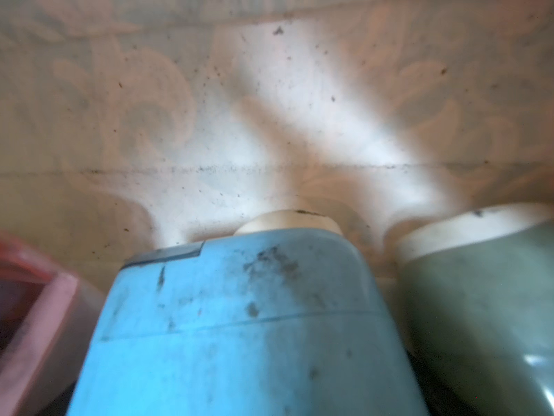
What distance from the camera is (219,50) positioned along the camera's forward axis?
0.08 m

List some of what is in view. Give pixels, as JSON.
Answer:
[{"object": "grey-green sharpener", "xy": [506, 306]}, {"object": "scuffed blue sharpener", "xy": [248, 325]}, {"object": "pink sharpener", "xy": [3, 306]}]

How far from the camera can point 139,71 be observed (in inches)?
3.15

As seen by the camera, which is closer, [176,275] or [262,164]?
[176,275]

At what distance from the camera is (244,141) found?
8.8 centimetres

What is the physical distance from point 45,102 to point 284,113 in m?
0.09

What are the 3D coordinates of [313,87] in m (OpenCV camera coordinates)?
(0.012, -0.039, 0.080)

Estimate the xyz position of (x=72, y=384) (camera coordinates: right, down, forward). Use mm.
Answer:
(-58, 47, 62)

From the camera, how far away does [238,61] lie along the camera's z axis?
0.259 feet

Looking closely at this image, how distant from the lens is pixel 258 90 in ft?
0.27

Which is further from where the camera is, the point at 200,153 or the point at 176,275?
the point at 200,153

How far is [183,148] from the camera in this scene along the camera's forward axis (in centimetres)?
9.0

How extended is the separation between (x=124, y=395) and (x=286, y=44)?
0.336 feet

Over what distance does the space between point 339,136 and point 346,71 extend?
19 millimetres

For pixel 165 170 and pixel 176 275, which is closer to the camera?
pixel 176 275

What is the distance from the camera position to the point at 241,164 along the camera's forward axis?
9.1 cm

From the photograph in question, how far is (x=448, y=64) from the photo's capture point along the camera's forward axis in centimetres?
7.9
